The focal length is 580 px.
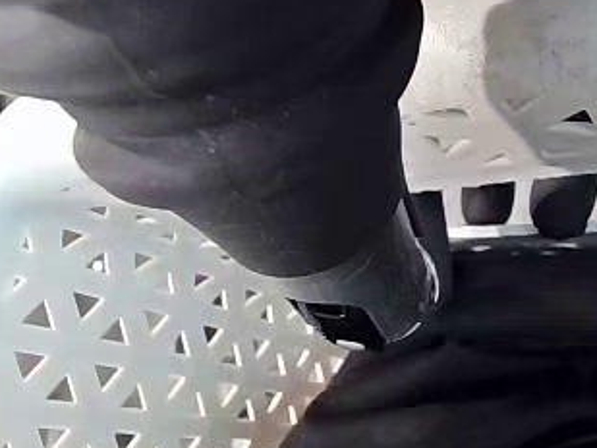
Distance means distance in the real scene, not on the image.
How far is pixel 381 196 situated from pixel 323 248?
0.01m

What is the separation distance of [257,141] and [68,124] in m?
0.08

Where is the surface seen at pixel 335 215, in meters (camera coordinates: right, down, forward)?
(0.005, -0.001, 0.071)

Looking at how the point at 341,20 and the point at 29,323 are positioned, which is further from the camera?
the point at 29,323

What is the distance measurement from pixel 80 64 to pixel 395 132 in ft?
0.11

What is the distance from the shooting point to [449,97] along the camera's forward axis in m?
0.09

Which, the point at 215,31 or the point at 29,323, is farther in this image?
the point at 29,323

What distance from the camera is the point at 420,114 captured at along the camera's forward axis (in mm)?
95

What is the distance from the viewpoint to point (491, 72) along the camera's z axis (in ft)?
0.28

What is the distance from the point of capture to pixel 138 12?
0.05 m

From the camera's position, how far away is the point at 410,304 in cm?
10.4

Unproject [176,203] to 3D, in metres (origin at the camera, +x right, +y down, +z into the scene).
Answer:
(-0.013, -0.002, 0.068)

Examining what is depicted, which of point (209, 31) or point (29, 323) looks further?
point (29, 323)

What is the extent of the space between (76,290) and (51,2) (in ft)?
0.36

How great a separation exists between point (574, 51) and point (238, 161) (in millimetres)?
50

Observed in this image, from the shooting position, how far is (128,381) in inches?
6.40

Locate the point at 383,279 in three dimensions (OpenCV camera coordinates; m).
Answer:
(0.013, 0.009, 0.091)

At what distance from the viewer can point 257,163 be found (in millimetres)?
62

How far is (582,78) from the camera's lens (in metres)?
0.08

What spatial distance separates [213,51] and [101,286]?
113 mm

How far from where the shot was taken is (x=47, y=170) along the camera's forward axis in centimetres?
13.3
